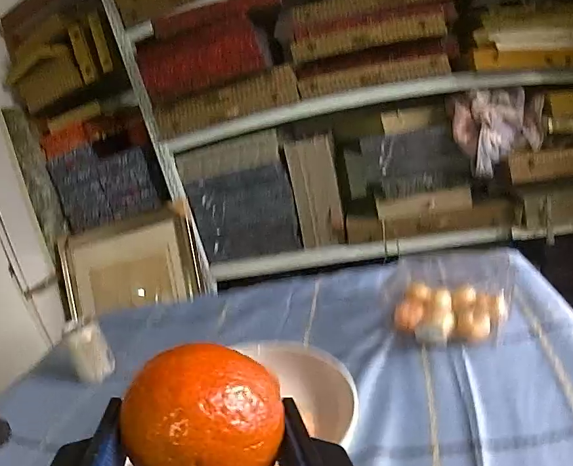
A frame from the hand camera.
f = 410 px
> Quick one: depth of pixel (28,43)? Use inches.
About 55.4 inches.
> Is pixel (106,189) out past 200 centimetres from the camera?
no
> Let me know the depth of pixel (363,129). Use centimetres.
The camera is 139.8 centimetres from pixel (363,129).
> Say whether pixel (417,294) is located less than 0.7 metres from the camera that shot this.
yes
